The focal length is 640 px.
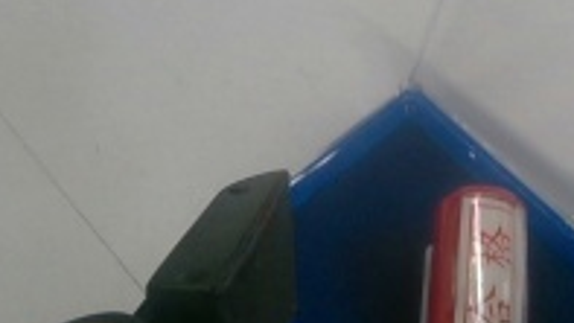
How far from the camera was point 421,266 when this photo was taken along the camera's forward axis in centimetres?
17.3

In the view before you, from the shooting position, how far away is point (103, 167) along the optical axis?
22.6 centimetres

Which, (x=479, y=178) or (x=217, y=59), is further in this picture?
(x=217, y=59)

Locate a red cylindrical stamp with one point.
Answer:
[479,295]

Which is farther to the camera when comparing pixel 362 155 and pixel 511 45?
pixel 511 45

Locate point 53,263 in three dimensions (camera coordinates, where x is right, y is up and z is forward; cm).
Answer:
(-7.1, -3.2, 21.2)

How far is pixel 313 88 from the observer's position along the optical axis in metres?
0.227

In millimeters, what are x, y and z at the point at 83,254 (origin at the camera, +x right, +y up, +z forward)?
(-62, -29, 211)

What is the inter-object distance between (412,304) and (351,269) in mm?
20

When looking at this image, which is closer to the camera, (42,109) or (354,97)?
(354,97)

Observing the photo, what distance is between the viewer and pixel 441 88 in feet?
0.713

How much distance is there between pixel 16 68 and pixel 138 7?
0.049 meters

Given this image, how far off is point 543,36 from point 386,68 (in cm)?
5.9

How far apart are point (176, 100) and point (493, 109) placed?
11.1 centimetres

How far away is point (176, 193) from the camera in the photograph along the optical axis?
216 millimetres

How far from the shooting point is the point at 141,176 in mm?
221

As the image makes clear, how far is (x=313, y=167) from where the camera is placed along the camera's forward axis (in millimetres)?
191

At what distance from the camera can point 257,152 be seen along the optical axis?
0.218m
